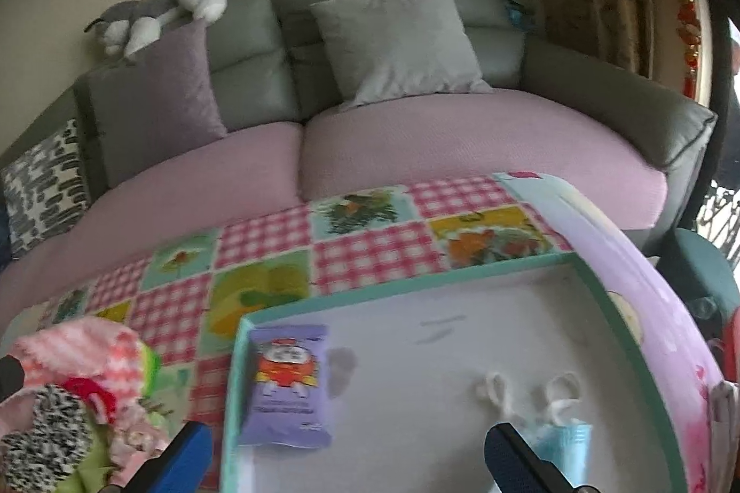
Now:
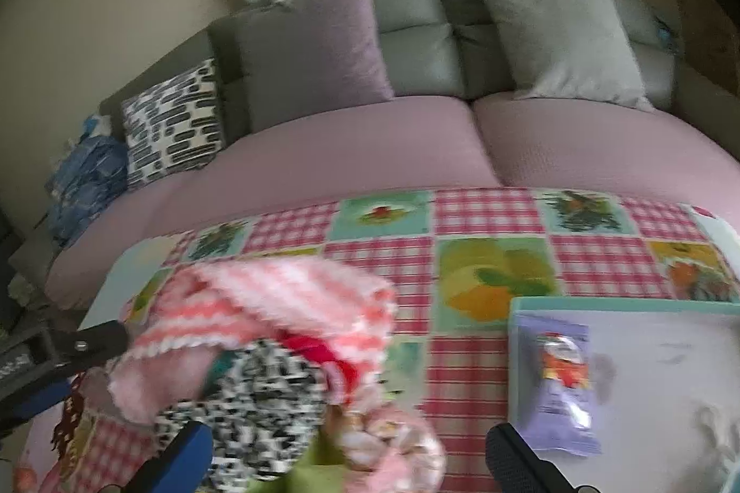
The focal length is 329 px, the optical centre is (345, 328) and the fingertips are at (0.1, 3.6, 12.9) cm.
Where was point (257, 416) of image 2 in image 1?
[54, 436]
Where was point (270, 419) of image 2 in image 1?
[60, 437]
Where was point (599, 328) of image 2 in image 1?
[341, 323]
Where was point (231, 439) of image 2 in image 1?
[38, 452]
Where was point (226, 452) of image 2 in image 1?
[36, 460]
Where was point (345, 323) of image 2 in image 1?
[102, 364]
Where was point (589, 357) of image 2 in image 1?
[319, 355]
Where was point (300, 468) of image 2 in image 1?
[82, 470]
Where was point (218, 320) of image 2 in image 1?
[33, 375]
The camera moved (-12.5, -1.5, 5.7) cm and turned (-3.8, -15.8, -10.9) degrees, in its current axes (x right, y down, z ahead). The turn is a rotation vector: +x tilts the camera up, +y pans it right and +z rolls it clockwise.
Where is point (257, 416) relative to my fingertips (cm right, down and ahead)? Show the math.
In image 1: (54, 436)
Lens distortion: too large to triangulate
Depth ≈ 15.4 cm
Right of the camera ≈ -4.3 cm
Down from the camera ≈ 4.3 cm
From the fingertips = (right, down, depth) - fingertips = (-4.3, 4.3, 15.4) - (0.1, 3.6, 12.9) = (-4.4, 0.7, 2.5) cm
Would closing now pinch that exact spot? no
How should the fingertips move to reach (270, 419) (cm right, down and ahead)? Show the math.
In image 1: (60, 437)
Lens distortion: too large to triangulate
Depth ≈ 15.4 cm
Right of the camera ≈ -3.7 cm
Down from the camera ≈ 4.4 cm
From the fingertips = (right, down, depth) - fingertips = (-3.7, 4.4, 15.4) - (0.1, 3.6, 12.9) = (-3.8, 0.8, 2.5) cm
Would closing now pinch that exact spot? no
